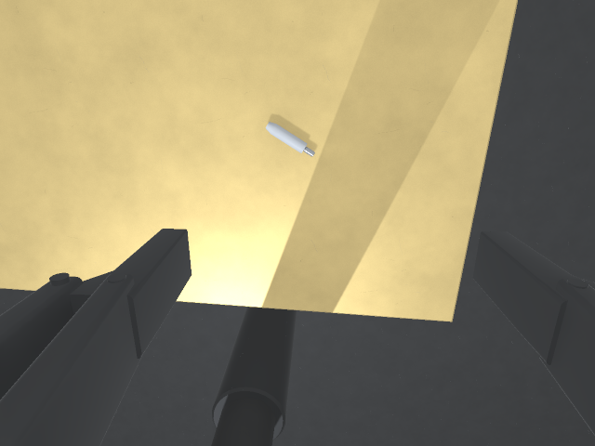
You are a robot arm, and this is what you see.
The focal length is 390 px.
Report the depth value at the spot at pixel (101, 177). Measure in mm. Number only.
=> 406
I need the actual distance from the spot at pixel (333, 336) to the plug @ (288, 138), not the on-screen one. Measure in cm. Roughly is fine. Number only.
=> 126
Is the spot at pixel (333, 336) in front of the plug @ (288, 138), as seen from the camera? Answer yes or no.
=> No.
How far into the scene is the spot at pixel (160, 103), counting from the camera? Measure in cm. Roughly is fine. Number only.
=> 38
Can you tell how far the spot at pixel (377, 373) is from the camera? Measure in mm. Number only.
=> 1555
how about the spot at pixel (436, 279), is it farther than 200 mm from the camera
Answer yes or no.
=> Yes.
